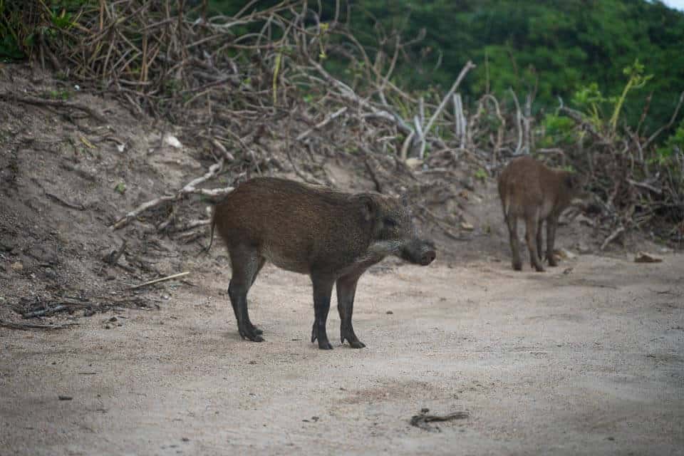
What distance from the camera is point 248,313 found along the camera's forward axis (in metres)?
6.56

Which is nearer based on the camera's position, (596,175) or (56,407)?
(56,407)

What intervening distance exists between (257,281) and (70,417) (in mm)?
4272

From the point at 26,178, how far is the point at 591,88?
939 centimetres

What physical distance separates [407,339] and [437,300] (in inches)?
80.8

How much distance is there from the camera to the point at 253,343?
19.4 ft

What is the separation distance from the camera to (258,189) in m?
6.22

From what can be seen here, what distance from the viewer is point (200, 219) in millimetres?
8750

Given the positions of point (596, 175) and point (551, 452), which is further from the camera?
point (596, 175)

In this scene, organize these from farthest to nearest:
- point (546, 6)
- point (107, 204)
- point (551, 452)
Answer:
1. point (546, 6)
2. point (107, 204)
3. point (551, 452)

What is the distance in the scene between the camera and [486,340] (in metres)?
6.00

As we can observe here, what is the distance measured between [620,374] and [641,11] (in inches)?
526

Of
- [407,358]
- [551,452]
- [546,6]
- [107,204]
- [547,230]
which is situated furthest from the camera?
[546,6]

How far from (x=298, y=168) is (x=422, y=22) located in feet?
26.2

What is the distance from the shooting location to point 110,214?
8203mm

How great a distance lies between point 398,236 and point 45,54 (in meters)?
5.94

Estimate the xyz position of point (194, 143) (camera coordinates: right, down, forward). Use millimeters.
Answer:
(-1885, -1082, 9922)

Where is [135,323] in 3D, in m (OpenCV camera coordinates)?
(-1.67, 0.77, 6.26)

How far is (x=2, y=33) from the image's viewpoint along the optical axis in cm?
938

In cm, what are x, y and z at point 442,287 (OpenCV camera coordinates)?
(114, 68, 880)

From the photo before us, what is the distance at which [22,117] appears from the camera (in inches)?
341

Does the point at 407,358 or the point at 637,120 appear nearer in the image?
the point at 407,358

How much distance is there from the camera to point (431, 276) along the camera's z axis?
366 inches
